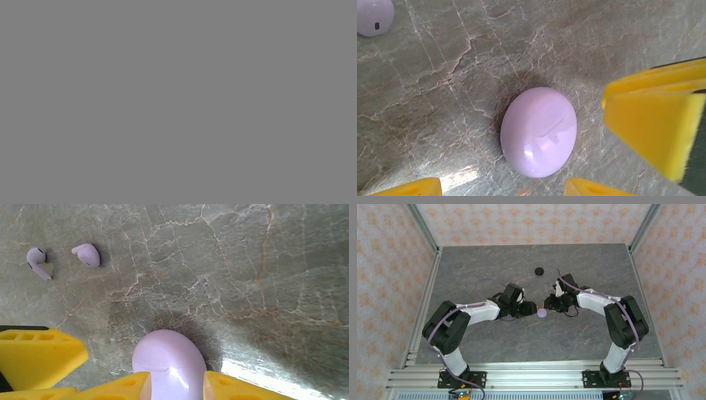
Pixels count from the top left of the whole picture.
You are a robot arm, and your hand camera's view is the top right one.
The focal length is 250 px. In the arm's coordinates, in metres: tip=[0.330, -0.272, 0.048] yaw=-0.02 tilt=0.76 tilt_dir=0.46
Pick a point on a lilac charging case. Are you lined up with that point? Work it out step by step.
Lilac charging case: pixel (538, 132)
Spot straight below the gripper: (455, 162)
Gap right in the picture ≈ 0.035 m
Gap up in the picture ≈ 0.014 m
Picture right, in the arm's axes = (cos(yaw), sin(yaw)) = (cos(-0.02), sin(-0.02)) = (1.000, -0.020)
Picture up, in the arm's axes = (-sin(yaw), cos(yaw)) = (0.020, 1.000)
Move = gap right × picture right + gap up × picture up = 0.035 × (1.000, -0.020) + 0.014 × (0.020, 1.000) = (0.035, 0.013) m
Goal = tip + move = (0.330, -0.272) + (0.035, 0.013) = (0.365, -0.259) m
Length of the move = √(0.035² + 0.013²) = 0.037 m
Lined up (within 0.02 m)? 0.037 ≥ 0.02, so no
